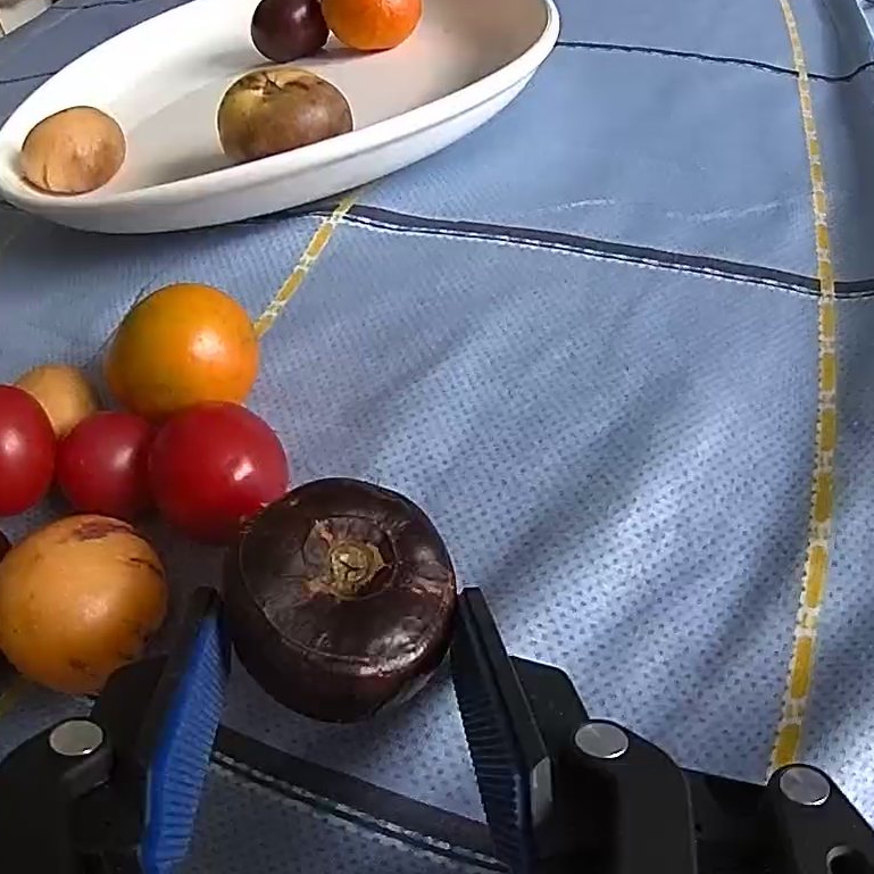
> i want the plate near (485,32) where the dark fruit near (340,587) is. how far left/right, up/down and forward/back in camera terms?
0.065m to the left; 0.206m down; 0.168m back
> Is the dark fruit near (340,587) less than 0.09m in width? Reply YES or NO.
YES
